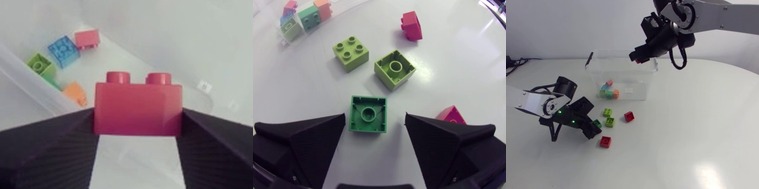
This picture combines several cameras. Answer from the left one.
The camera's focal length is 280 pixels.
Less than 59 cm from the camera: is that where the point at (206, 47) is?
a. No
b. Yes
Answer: b
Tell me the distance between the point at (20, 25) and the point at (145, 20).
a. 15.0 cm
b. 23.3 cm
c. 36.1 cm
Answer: a
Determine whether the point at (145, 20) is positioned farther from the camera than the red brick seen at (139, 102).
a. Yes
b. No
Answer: a
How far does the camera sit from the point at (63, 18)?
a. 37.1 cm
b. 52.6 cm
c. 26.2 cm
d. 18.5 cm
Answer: a
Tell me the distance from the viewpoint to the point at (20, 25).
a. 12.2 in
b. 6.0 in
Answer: a
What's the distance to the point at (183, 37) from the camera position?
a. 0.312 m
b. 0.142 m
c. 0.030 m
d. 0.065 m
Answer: a
